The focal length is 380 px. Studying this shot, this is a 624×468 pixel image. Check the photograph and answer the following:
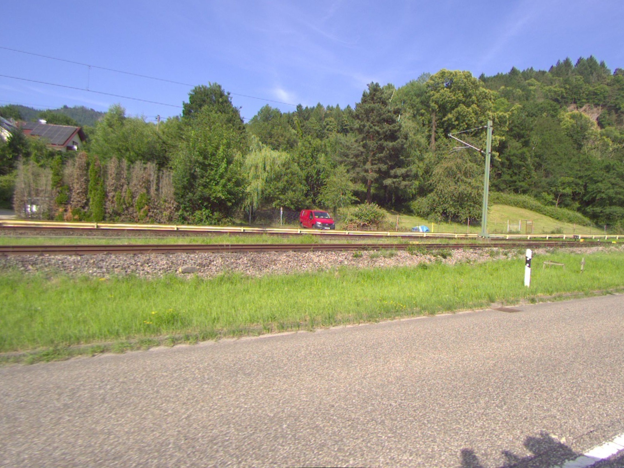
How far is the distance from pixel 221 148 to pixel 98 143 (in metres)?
21.1

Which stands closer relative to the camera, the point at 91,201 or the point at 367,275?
the point at 367,275

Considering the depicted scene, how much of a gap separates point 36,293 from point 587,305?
37.6 feet

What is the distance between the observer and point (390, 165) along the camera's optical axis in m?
53.6

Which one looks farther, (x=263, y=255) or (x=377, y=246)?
(x=377, y=246)

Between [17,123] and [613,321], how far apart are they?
53146mm

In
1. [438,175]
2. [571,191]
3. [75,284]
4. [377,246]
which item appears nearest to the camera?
[75,284]

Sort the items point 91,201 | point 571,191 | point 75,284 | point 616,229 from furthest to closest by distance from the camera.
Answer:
point 571,191, point 616,229, point 91,201, point 75,284

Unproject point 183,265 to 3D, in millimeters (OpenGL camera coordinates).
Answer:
(-3181, -757, -9663)

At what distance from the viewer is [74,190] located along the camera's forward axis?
23.4m

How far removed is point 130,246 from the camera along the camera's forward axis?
11832mm

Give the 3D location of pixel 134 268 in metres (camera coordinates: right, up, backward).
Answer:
(-4.13, -0.77, -9.17)

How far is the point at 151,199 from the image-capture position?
83.8 ft

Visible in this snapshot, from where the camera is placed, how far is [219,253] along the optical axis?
10.7 meters

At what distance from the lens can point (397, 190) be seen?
55998 mm

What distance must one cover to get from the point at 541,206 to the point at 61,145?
84208mm

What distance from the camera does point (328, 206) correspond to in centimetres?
4565

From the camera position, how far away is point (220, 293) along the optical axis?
27.3 ft

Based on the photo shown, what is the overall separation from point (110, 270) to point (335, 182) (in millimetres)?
34527

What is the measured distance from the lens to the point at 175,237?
1477 cm

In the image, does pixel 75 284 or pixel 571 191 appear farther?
pixel 571 191

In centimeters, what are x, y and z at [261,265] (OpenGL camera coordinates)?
(-139, -84, -1078)

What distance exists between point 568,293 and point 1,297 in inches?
505
